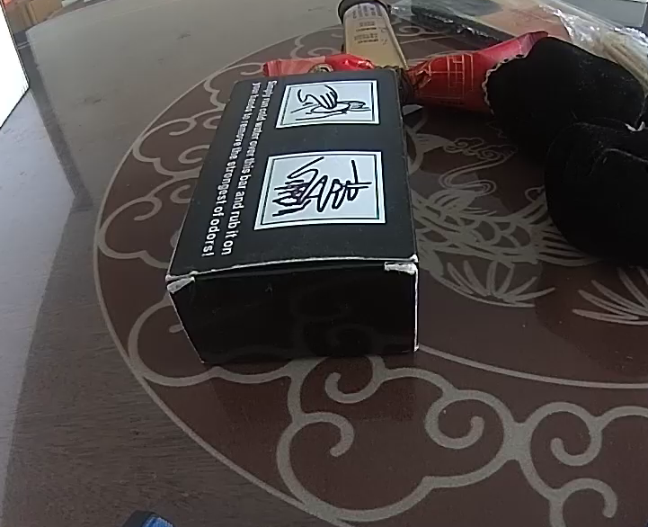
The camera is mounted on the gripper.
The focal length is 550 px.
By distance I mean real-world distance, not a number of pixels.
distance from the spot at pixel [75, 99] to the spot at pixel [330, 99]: 8.4 in
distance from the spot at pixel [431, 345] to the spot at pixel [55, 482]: 4.4 in
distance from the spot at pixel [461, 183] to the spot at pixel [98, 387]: 5.6 in
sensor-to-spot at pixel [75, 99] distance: 12.4 in
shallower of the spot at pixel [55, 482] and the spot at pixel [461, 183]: The spot at pixel [55, 482]
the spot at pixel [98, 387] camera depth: 6.0 in
